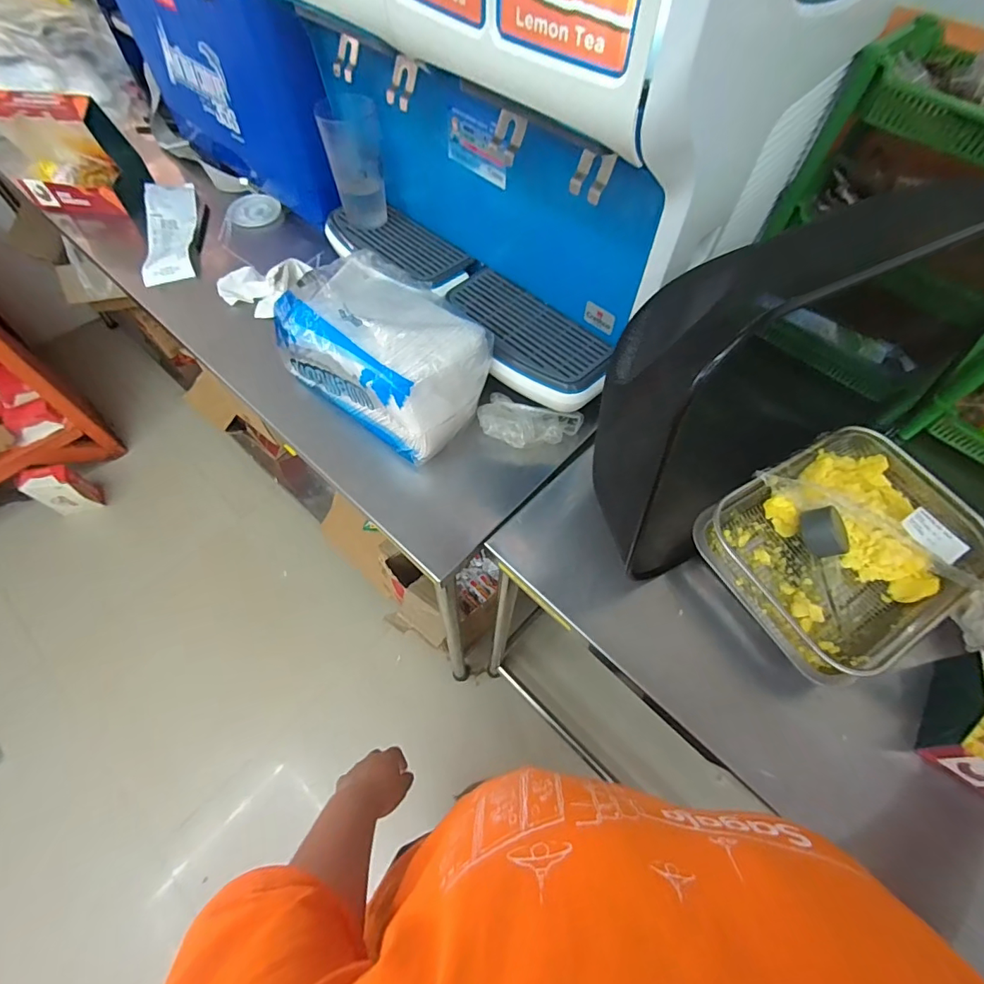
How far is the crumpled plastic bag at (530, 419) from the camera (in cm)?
64.8
